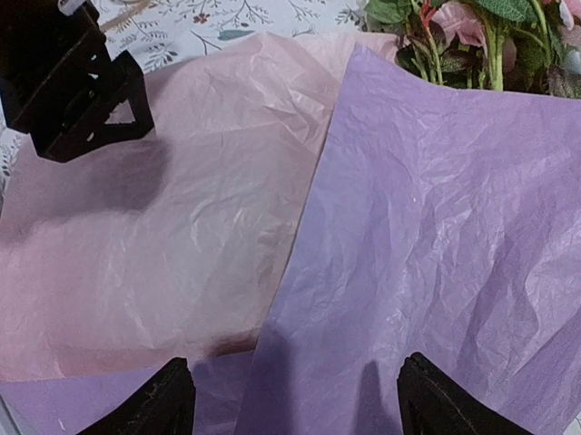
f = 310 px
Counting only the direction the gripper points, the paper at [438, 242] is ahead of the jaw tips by 5cm.
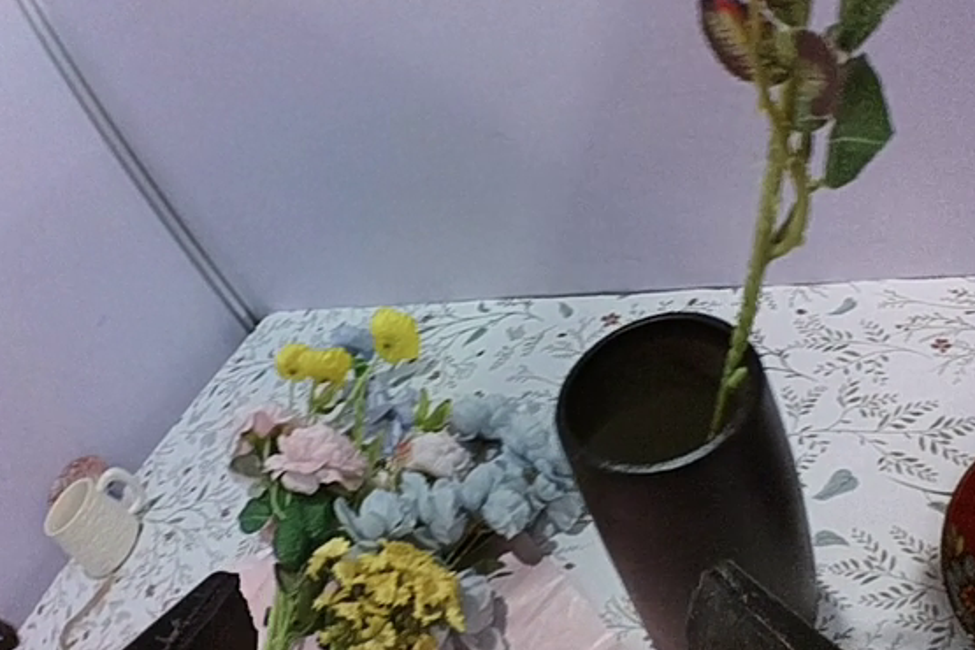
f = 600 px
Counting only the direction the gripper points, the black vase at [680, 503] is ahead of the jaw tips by 6cm.
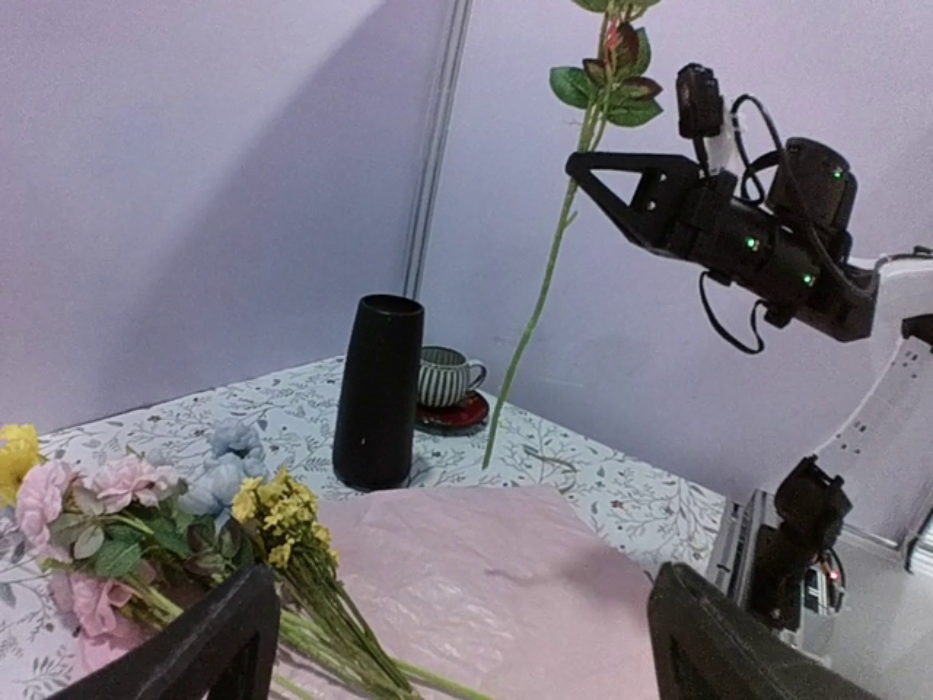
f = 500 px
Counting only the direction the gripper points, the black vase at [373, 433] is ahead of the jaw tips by 37cm.
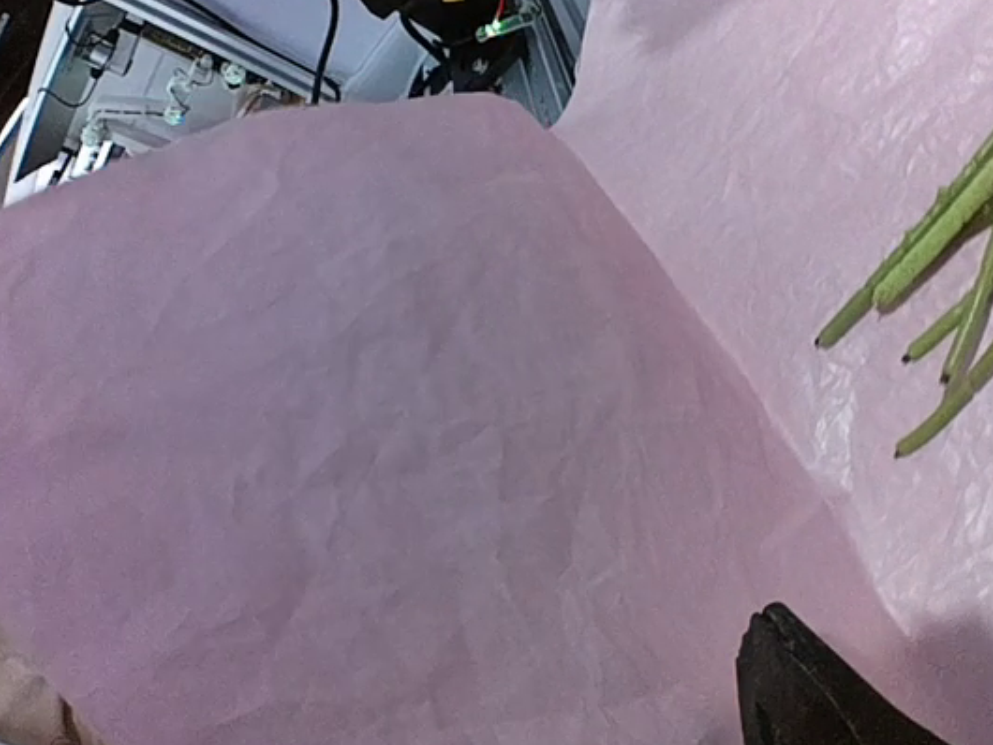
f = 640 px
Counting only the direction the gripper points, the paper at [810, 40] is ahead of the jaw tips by 20cm.
